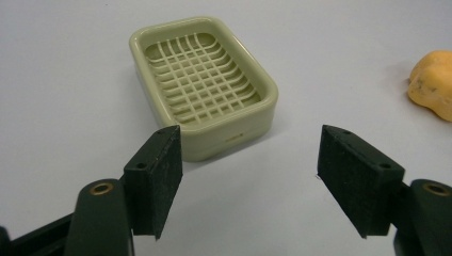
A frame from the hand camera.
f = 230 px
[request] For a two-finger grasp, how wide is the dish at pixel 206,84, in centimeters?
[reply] 8.5
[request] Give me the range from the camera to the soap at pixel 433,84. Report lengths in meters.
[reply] 0.184
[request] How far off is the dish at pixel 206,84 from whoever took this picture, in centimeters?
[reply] 18.7
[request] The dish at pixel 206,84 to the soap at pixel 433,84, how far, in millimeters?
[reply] 182
